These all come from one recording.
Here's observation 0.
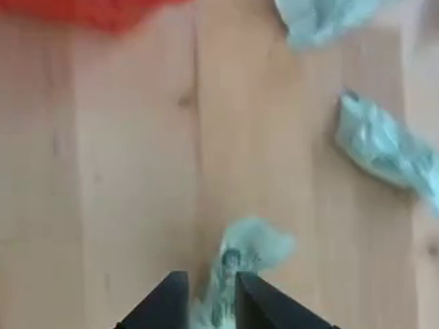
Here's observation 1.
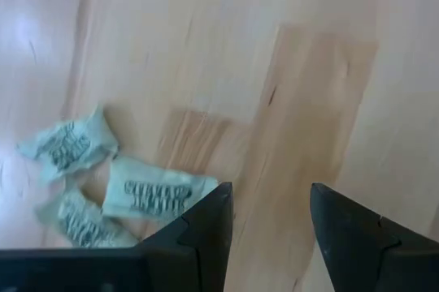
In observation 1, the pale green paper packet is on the left.
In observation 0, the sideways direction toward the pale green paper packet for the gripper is right.
